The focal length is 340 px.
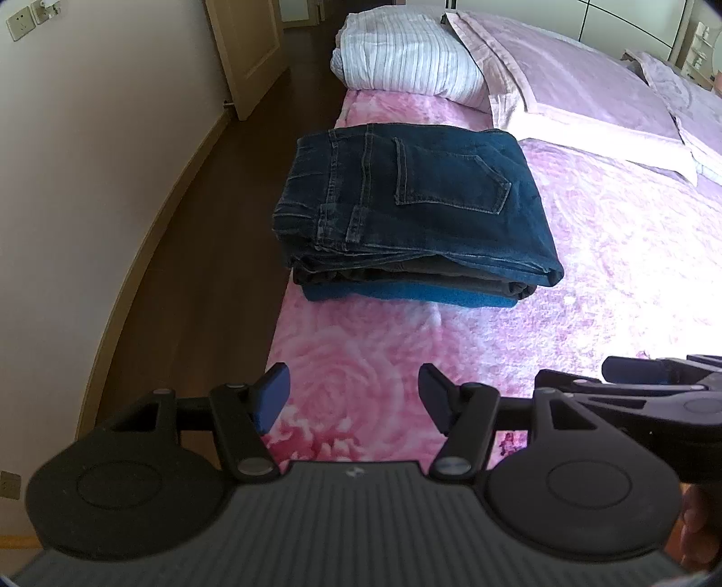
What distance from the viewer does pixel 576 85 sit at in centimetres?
54.6

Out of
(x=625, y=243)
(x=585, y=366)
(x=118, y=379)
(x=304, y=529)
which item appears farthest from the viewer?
(x=118, y=379)

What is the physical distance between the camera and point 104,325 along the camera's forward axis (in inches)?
36.98

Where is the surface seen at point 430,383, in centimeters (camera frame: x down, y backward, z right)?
(3.3, -12.0, 2.8)

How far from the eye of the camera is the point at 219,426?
0.247ft

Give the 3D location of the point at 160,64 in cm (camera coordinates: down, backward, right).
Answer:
(-86.5, -91.0, -73.4)

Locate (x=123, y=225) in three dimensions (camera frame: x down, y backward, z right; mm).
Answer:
(-238, -979, -813)

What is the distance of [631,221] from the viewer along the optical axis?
1.735 ft

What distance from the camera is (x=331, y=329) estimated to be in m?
0.418

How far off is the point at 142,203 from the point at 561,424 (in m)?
1.352

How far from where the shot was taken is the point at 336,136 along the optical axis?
39.0 centimetres

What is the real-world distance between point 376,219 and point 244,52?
1.634 metres

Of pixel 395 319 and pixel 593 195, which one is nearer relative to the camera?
pixel 395 319

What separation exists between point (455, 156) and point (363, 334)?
9.79 inches

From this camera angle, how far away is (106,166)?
0.832 m

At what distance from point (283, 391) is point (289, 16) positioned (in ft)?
10.882

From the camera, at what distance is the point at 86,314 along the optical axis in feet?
2.790

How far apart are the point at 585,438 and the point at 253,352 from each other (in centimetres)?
98.7

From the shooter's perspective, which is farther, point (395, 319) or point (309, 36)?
point (309, 36)

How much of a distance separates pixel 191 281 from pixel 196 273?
3.6 cm

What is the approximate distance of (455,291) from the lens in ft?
1.296

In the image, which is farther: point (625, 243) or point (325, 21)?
point (325, 21)

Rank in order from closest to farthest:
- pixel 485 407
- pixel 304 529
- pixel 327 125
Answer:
pixel 304 529 → pixel 485 407 → pixel 327 125
